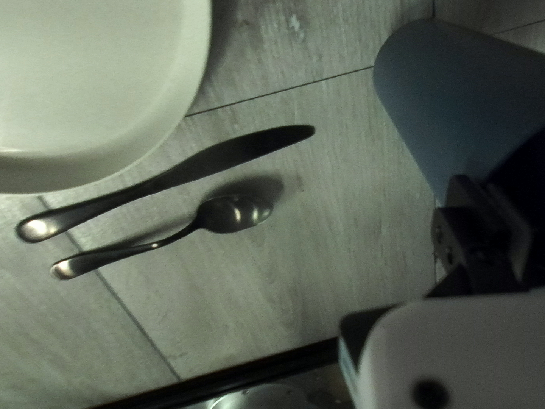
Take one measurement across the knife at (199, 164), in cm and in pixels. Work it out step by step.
Physical span ~ 23.7 cm
Endpoints: (17, 235), (304, 124)
Span in the image = sqrt((304 - 17)**2 + (235 - 124)**2) = 308 px
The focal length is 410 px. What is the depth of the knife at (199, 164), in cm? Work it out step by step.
Distance = focal length * physical span / span in the image = 410 * 23.7 / 308 = 31.5 cm
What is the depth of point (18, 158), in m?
0.272
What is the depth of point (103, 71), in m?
0.256
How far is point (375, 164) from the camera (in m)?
0.341
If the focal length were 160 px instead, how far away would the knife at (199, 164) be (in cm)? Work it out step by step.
Distance = focal length * physical span / span in the image = 160 * 23.7 / 308 = 12.3 cm
